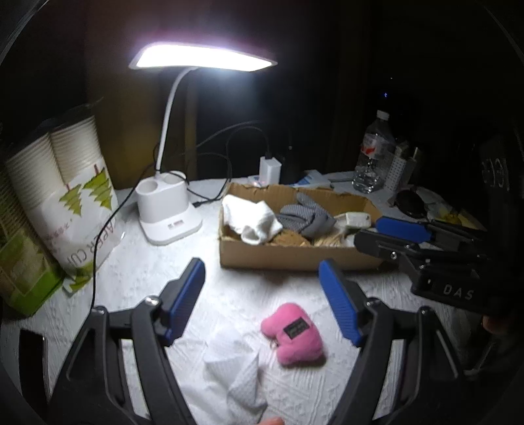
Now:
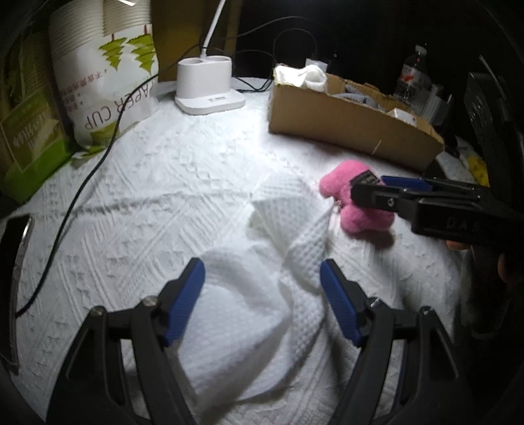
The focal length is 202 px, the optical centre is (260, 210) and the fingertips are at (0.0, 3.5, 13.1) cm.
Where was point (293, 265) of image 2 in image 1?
[234, 397]
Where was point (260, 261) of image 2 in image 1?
[214, 394]
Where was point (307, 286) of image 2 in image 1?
[246, 407]
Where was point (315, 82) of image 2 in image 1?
[252, 240]
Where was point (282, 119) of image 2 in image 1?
[230, 260]
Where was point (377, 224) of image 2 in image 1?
[305, 357]
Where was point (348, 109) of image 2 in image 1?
[288, 250]
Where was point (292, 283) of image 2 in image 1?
[236, 406]
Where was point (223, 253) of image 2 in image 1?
[190, 389]
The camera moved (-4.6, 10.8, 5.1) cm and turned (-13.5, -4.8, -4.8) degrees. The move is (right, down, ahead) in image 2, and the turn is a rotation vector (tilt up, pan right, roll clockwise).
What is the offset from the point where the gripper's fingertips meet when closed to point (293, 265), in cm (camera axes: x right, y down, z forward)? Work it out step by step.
Match in image 1: (234, 397)
Lens distortion: too large to triangulate
Depth ≈ 11.7 cm
Right of the camera = (x − centre x) × depth ÷ focal length = (293 − 260) × 11.7 ÷ 202 = 1.9 cm
Down from the camera = (y − centre y) × depth ÷ focal length = (265 − 210) × 11.7 ÷ 202 = 3.2 cm
Offset = (right, down, depth) − fingertips = (1.9, 3.2, 11.7) − (0.0, 3.5, 13.1) = (1.9, -0.3, -1.4) cm
Would the fingertips close on that exact spot? yes
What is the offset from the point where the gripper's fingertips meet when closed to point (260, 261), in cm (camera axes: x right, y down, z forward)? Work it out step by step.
Match in image 1: (214, 394)
Lens distortion: too large to triangulate
Depth ≈ 12.2 cm
Right of the camera = (x − centre x) × depth ÷ focal length = (260 − 260) × 12.2 ÷ 202 = 0.0 cm
Down from the camera = (y − centre y) × depth ÷ focal length = (261 − 210) × 12.2 ÷ 202 = 3.1 cm
Offset = (right, down, depth) − fingertips = (0.0, 3.1, 12.2) − (0.0, 3.5, 13.1) = (0.0, -0.4, -0.9) cm
Would the fingertips close on that exact spot? yes
